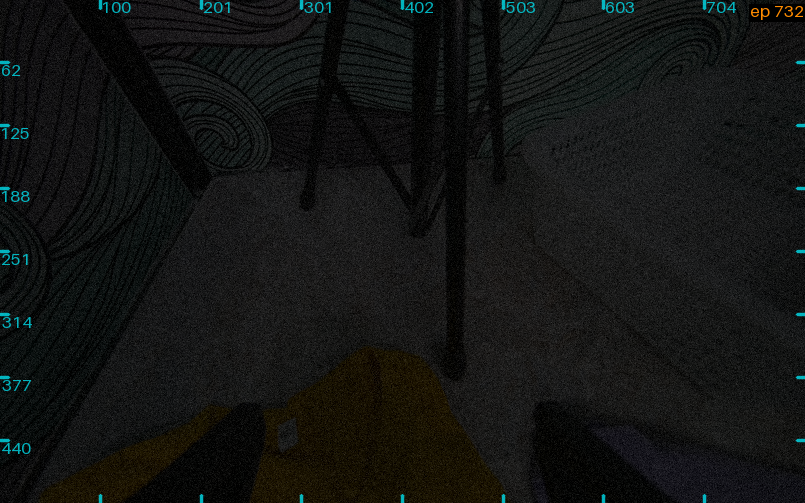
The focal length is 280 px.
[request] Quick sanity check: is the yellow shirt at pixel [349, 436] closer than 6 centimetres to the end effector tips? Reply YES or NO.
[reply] NO
